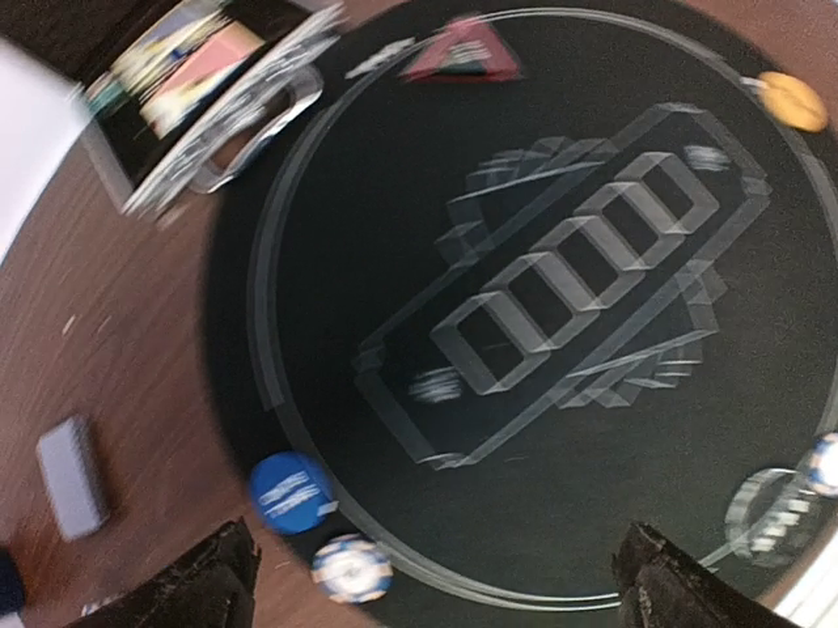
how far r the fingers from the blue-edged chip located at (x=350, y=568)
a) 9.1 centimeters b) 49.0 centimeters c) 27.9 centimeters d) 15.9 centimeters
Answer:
d
